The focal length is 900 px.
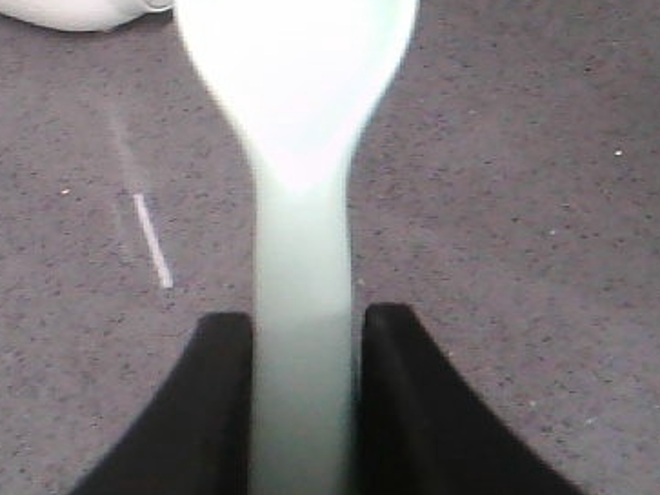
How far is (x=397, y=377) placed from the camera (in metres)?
0.098

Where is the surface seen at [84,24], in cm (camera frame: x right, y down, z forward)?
(-16.7, -15.2, 59.5)

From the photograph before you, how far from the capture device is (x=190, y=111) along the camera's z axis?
0.583 meters

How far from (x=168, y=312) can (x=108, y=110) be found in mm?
163

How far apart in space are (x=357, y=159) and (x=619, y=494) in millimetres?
239

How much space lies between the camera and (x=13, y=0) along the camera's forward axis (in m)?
0.587

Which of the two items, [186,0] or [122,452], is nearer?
[122,452]

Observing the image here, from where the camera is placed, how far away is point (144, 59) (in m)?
0.611

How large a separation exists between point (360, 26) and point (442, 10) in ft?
1.759

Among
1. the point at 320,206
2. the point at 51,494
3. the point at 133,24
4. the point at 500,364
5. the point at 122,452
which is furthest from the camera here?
the point at 133,24

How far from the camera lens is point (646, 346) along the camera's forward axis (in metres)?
0.491

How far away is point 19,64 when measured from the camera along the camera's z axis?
23.84 inches

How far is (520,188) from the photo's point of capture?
1.806 feet

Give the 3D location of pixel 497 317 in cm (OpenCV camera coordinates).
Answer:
(9.1, 3.7, 49.8)

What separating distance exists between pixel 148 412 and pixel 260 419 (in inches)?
0.90

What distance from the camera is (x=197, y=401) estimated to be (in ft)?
0.305

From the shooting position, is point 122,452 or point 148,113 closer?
point 122,452

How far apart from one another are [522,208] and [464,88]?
10.5 centimetres

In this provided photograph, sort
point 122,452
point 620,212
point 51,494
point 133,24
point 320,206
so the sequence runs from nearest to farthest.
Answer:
point 122,452 → point 320,206 → point 51,494 → point 620,212 → point 133,24

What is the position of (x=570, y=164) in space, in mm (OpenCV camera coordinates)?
(150, -52, 562)

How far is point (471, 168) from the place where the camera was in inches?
21.99

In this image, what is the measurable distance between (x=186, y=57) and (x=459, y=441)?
55.8 cm

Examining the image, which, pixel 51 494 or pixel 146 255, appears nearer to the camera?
pixel 51 494
